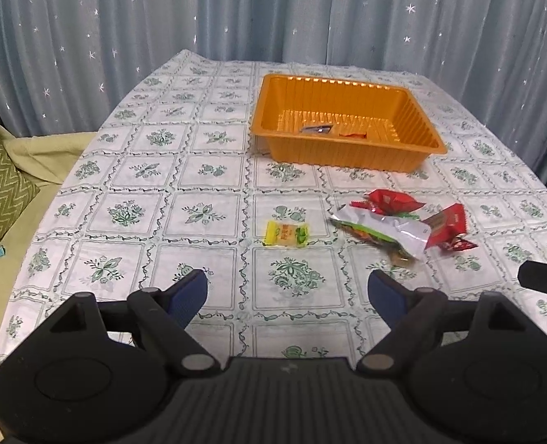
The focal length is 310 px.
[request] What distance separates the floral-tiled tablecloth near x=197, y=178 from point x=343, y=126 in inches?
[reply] around 11 inches
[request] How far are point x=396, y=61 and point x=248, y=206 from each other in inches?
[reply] around 31 inches
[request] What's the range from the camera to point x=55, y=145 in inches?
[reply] around 33 inches
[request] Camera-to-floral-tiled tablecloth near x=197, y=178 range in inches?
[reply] around 16 inches
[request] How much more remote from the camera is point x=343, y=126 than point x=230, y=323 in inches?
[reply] around 10 inches
